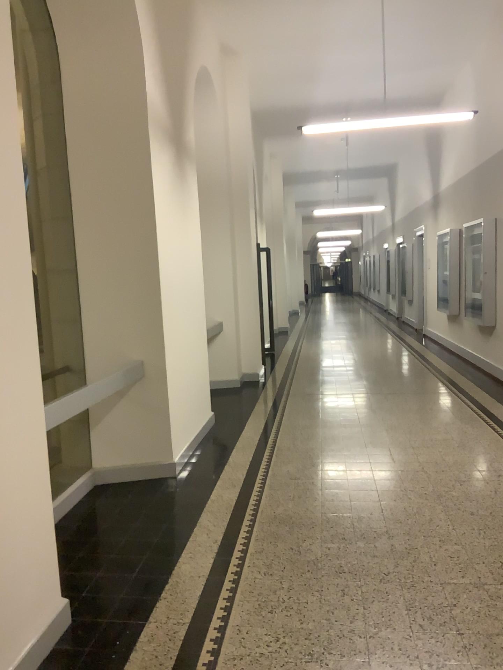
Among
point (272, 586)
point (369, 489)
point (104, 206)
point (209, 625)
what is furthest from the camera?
point (104, 206)

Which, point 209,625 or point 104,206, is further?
point 104,206

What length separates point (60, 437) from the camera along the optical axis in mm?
4254

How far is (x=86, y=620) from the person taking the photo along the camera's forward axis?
262 centimetres

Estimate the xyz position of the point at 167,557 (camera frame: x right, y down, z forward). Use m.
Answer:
(-0.47, 1.31, 3.18)

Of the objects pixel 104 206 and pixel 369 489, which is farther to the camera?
pixel 104 206

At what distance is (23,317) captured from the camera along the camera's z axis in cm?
239

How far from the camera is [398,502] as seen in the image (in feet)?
12.3

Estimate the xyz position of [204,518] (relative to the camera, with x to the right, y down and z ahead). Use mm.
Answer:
(-303, 1255, 3682)

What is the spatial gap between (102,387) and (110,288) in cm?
100

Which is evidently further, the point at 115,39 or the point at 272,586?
the point at 115,39

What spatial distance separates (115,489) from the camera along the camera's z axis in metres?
4.19

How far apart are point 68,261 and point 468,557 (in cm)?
340

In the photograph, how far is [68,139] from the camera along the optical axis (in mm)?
4223

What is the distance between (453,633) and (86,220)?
3541mm

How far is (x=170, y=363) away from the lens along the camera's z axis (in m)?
4.70

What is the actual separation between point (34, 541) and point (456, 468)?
10.3ft

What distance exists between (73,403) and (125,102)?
2.32 meters

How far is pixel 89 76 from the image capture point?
13.7 ft

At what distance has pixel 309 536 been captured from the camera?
11.0ft

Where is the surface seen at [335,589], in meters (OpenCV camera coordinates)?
(0.42, 1.30, 2.78)

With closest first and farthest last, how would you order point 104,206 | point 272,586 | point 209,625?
point 209,625 → point 272,586 → point 104,206

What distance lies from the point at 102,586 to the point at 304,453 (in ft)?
7.60
